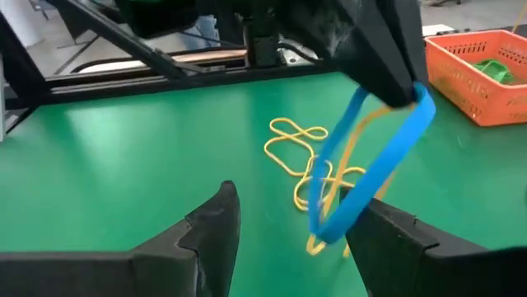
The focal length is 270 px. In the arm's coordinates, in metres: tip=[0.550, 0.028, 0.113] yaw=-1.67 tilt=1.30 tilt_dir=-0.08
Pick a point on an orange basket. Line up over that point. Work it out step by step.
Orange basket: pixel (491, 101)
Going straight down, the gripper lands: below the picture
Error right in the picture ≈ 0.219 m
Error up in the picture ≈ 0.177 m
Picture right, in the arm's axes = (cos(yaw), sin(yaw)) = (cos(-1.67), sin(-1.67)) = (-0.099, -0.995)
Picture up, in the arm's axes = (-sin(yaw), cos(yaw)) = (0.995, -0.099)
Move = error right · picture right + error up · picture up = 0.219 · (-0.099, -0.995) + 0.177 · (0.995, -0.099) = (0.154, -0.235) m
Target = tip + move = (0.550, 0.028) + (0.154, -0.235) = (0.704, -0.207) m
Distance to move = √(0.154² + (-0.235)²) = 0.281 m
Lined up already (within 0.02 m)? 0.281 ≥ 0.02, so no
